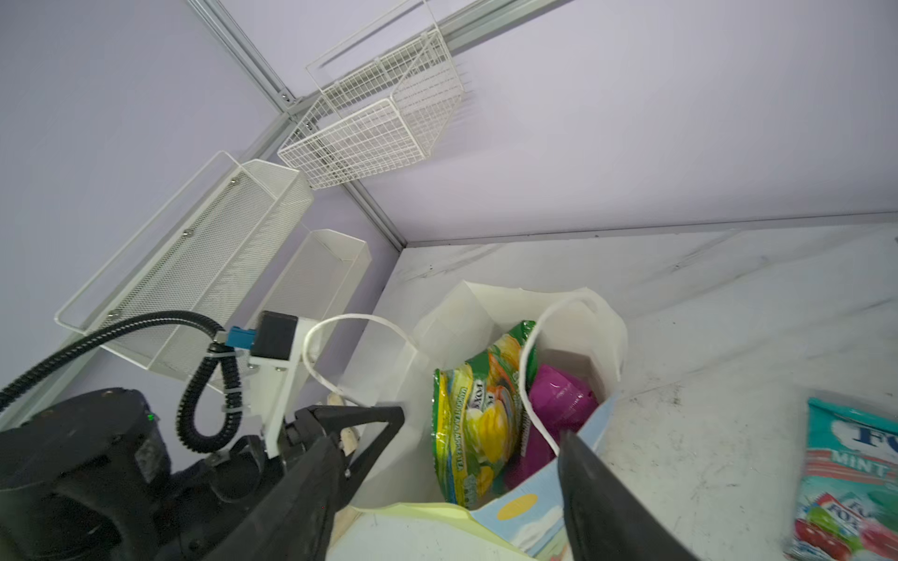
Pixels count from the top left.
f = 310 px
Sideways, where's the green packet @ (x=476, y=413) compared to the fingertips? 2.8 centimetres to the right
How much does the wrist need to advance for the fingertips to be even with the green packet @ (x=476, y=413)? about 13.8 centimetres
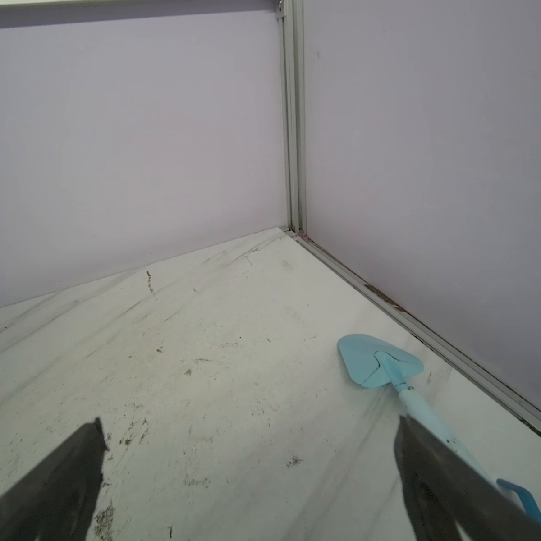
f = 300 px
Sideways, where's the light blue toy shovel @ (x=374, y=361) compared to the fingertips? 12.7 centimetres to the right
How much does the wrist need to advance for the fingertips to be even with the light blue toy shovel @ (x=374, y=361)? about 16.6 centimetres
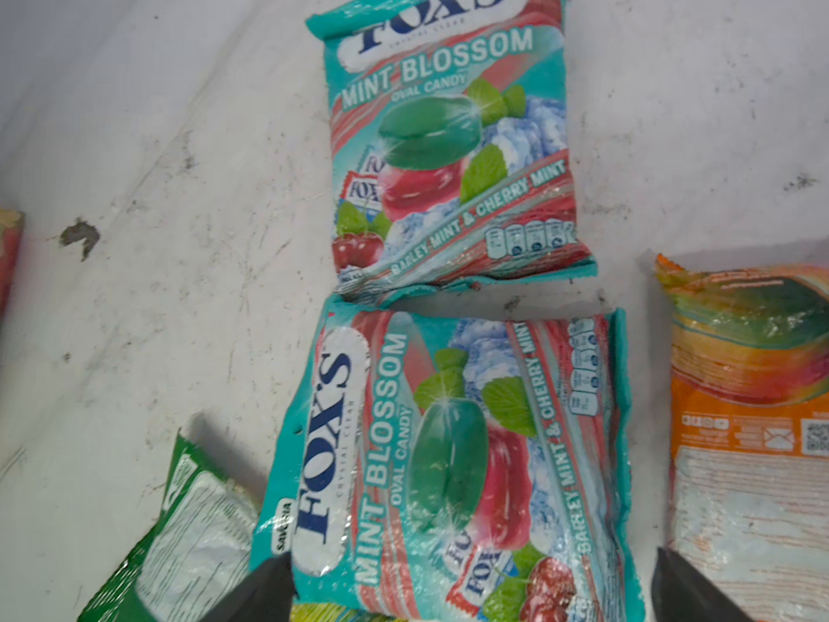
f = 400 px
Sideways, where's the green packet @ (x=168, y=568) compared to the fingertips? 14.2 centimetres to the left
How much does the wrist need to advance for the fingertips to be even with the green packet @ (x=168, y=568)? about 6.2 centimetres
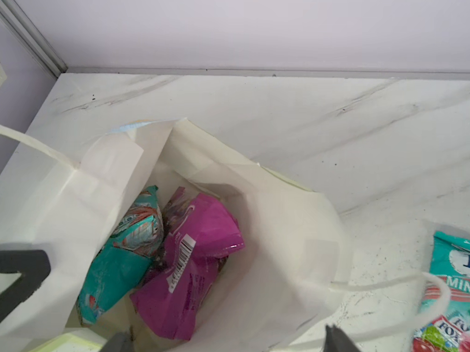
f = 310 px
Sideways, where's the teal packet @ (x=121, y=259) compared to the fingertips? 10.5 centimetres to the left
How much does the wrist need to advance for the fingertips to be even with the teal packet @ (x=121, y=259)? about 18.1 centimetres
